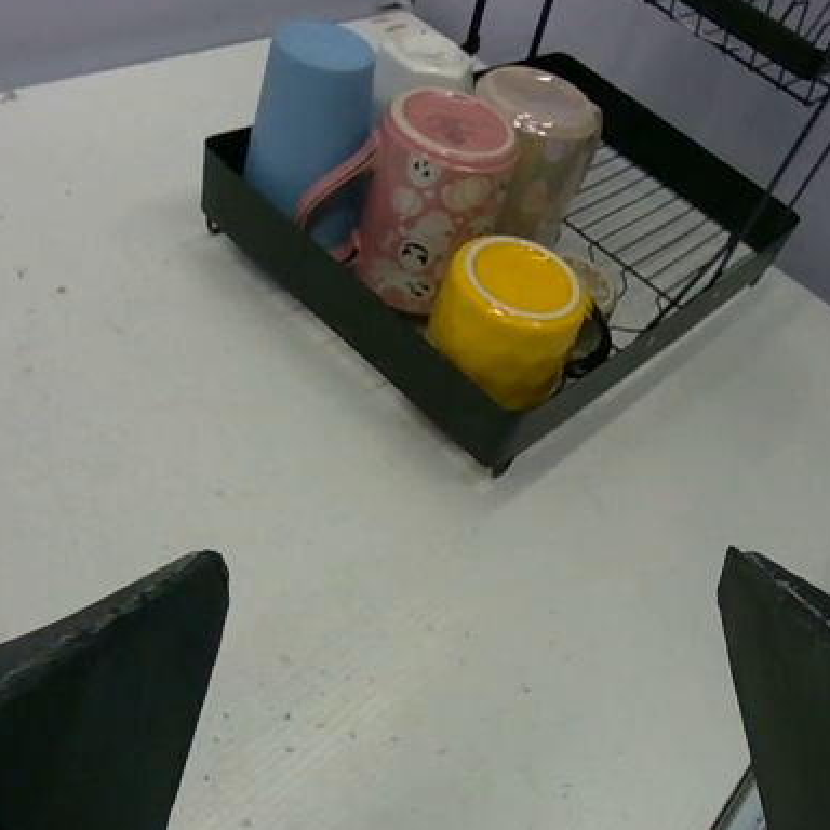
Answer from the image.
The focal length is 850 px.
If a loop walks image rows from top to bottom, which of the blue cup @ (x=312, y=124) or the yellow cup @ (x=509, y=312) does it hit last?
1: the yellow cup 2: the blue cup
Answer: 1
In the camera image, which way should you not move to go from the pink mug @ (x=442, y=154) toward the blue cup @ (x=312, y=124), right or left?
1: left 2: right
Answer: 2
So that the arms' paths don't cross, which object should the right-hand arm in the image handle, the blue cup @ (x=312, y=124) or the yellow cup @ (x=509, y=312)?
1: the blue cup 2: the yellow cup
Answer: 2
